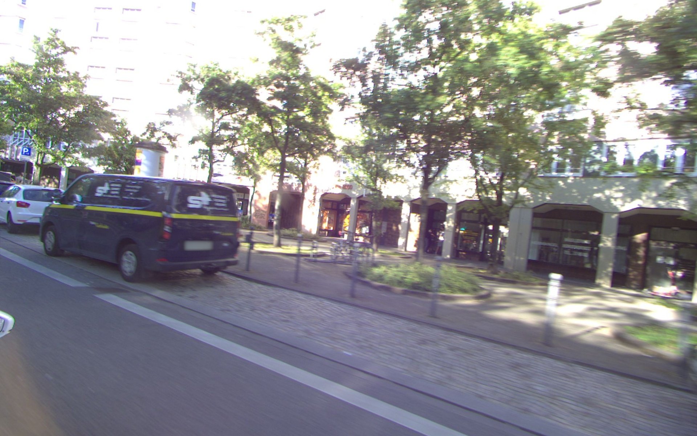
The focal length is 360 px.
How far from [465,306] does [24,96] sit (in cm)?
2142

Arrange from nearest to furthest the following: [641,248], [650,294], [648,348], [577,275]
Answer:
[648,348]
[650,294]
[641,248]
[577,275]

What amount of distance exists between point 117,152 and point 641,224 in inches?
1277

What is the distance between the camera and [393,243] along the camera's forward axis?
26458 millimetres

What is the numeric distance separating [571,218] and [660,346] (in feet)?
49.1

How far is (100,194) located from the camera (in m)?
7.25

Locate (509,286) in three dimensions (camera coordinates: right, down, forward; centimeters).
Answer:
(548, 194, 1231)

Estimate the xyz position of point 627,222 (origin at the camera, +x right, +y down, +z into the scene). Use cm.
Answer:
(1345, -27, 1739)

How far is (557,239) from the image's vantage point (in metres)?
24.0

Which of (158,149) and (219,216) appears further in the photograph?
(158,149)

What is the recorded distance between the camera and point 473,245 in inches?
953

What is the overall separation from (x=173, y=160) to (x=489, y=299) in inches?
1262

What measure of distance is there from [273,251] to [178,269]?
6.69 m

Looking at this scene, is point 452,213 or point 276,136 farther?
point 452,213

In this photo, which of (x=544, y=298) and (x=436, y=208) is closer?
(x=544, y=298)

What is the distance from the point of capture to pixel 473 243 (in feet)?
74.4

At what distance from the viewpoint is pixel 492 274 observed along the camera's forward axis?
48.9ft

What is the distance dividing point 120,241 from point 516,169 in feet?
35.4

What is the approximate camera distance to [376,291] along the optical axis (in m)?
8.23

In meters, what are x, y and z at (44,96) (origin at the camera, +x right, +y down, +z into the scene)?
(-14.89, -6.18, 17.48)

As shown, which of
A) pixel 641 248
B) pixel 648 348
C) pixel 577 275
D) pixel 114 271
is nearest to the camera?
pixel 648 348

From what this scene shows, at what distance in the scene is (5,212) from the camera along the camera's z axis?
36.0ft

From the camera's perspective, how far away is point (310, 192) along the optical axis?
29174 mm
